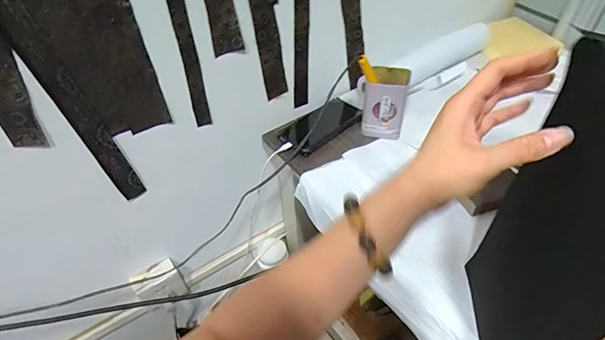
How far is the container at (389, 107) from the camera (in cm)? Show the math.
Edges: (389, 66), (378, 138)
Physical span ≈ 13.2 cm
Apparent span = √((389 - 378)² + (138 - 66)²) = 73 px
Focal length ≈ 380 px
Distance = focal length · physical span / apparent span = 380 · 13.2 / 73 = 68.7 cm
